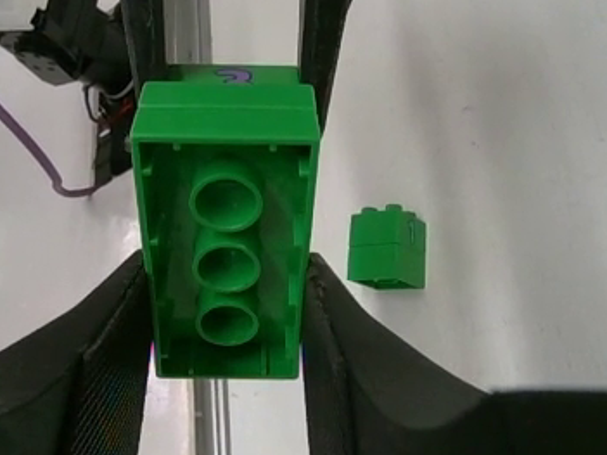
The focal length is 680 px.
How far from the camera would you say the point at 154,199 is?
0.406 ft

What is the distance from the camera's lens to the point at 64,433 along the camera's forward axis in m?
0.08

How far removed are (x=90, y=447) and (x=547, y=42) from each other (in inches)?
14.13

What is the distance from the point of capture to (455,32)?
420mm

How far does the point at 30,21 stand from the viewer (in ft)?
1.59

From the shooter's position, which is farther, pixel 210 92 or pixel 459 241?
pixel 459 241

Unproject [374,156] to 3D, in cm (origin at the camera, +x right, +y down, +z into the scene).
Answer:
(4.5, -4.6, 43.5)

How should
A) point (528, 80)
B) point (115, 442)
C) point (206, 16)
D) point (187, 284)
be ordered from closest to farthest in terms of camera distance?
point (115, 442) → point (187, 284) → point (528, 80) → point (206, 16)

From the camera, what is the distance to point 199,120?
115mm

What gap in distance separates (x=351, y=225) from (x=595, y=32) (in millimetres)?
167

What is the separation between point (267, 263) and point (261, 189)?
1.9 cm

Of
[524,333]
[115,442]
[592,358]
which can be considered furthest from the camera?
[524,333]

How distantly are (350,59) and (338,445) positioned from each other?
16.16 inches

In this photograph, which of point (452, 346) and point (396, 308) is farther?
point (396, 308)

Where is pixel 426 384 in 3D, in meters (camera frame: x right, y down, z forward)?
(0.014, 0.018, 0.082)

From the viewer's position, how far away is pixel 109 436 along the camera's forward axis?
10.0 centimetres

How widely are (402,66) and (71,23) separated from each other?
265 mm

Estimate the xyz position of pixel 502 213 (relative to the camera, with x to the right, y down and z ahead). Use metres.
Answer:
(0.106, -0.008, 0.372)

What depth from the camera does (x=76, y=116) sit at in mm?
676

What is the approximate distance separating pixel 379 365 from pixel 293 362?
0.06m

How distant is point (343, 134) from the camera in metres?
0.46

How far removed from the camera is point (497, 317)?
1.181 feet

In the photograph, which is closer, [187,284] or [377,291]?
[187,284]
